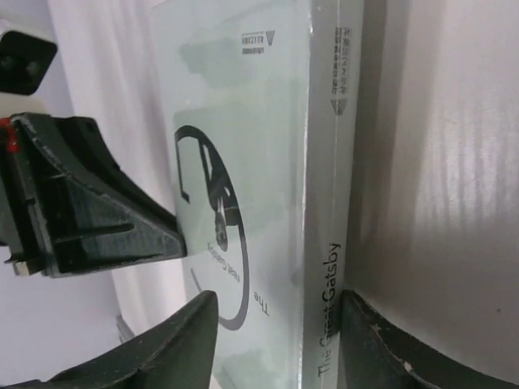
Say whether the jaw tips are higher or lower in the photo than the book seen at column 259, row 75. In the photo, the jaw tips appear lower than the book seen at column 259, row 75.
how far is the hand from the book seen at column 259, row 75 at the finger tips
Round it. That's about 8 centimeters.
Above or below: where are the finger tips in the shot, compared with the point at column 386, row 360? In the shot, the finger tips are above the point at column 386, row 360.
